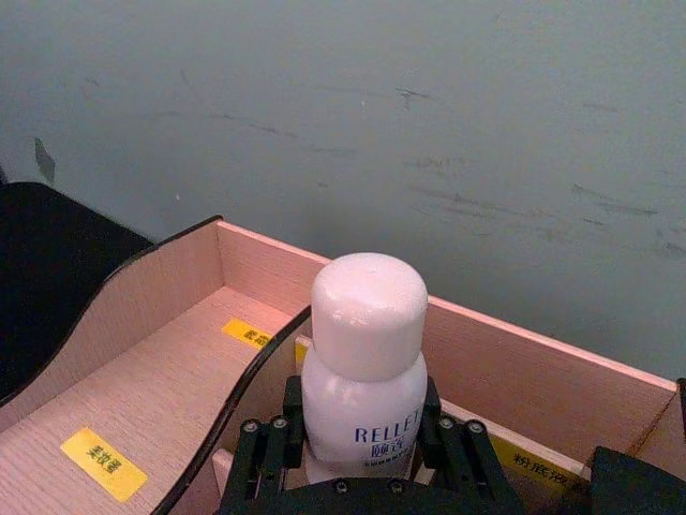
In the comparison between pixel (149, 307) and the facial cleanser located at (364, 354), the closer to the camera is the facial cleanser located at (364, 354).
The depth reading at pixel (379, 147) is 11 in.
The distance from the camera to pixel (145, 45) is 15 in.
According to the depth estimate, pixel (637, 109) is 8 in from the camera.
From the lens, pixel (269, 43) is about 12 in away.
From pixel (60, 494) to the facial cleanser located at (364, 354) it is 7 in.
